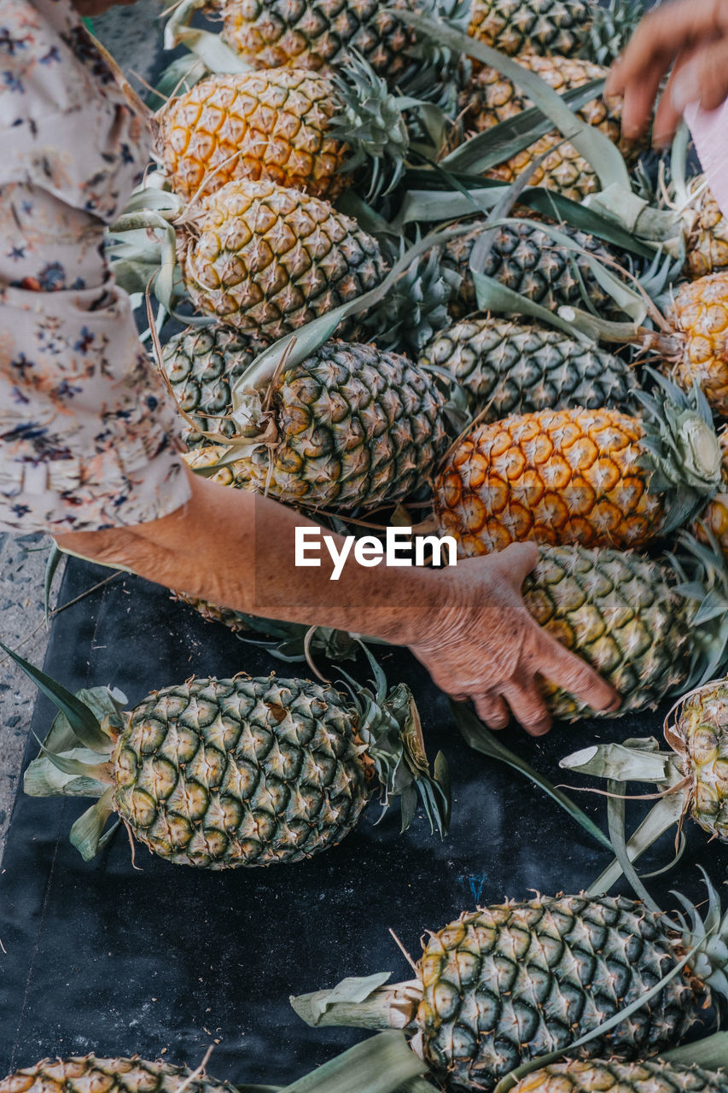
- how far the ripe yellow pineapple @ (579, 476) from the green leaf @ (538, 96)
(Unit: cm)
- Roughly 32.6 centimetres in a straight line.
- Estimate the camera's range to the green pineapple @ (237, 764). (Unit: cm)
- 86.2 centimetres, roughly.
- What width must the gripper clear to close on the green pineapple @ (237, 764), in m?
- Close to 0.120 metres.
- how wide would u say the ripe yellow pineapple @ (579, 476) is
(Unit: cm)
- About 9.5 centimetres, judging by the image.
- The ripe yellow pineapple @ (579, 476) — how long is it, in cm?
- It measures roughly 20.0 centimetres.
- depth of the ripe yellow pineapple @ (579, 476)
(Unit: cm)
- Maybe 95.4 centimetres.
